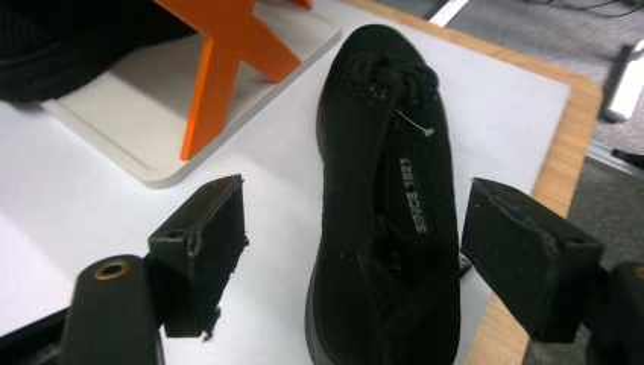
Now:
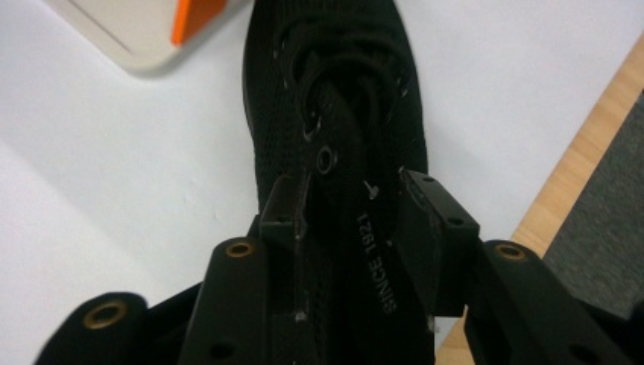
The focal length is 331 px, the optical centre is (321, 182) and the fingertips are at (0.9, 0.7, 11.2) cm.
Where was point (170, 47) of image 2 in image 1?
[181, 163]
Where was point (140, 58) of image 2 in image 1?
[156, 173]
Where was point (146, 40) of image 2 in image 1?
[162, 157]
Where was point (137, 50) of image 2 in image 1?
[154, 167]
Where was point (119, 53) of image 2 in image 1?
[137, 170]
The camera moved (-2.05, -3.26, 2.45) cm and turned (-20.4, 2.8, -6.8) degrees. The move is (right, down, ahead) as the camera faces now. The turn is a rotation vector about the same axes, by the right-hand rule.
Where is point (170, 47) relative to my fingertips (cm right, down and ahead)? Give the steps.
In image 1: (181, 163)
Lens distortion: small
Without the rotation = (181, 163) rotated by (20.4, -2.8, 6.8) degrees = (157, 14)
Disparity in y = 14 - 47 = -33 px
Pixels from centre = 14 - 182 = -168 px
Depth = (focal length * move down - pixels from centre * move ahead) / disparity = (331 * (-3.26) - (-168) * 2.45) / (-33) = (-1079.06 - (-411.6)) / (-33) = -667.46 / (-33) = 20.2 cm
Right of the camera = (x - centre x) * depth / focal length = (170 - 321) * 20.2 / 331 = -9.2 cm
Down from the camera = (y - centre y) * depth / focal length = (47 - 182) * 20.2 / 331 = -8.2 cm
From the fingertips = (right, down, depth) - fingertips = (-9.2, -8.2, 20.2) - (0.9, 0.7, 11.2) = (-10.1, -8.9, 9.0) cm
Between the fingers? no
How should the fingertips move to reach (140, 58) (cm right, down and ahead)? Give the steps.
In image 1: (156, 173)
Lens distortion: small
Without the rotation = (156, 173) rotated by (20.4, -2.8, 6.8) degrees = (129, 23)
Disparity in y = 23 - 58 = -35 px
Pixels from centre = 23 - 182 = -159 px
Depth = (focal length * move down - pixels from centre * move ahead) / disparity = (331 * (-3.26) - (-159) * 2.45) / (-35) = (-1079.06 - (-389.55)) / (-35) = -689.51 / (-35) = 19.7 cm
Right of the camera = (x - centre x) * depth / focal length = (140 - 321) * 19.7 / 331 = -10.8 cm
Down from the camera = (y - centre y) * depth / focal length = (58 - 182) * 19.7 / 331 = -7.4 cm
From the fingertips = (right, down, depth) - fingertips = (-10.8, -7.4, 19.7) - (0.9, 0.7, 11.2) = (-11.7, -8.1, 8.5) cm
Between the fingers? no
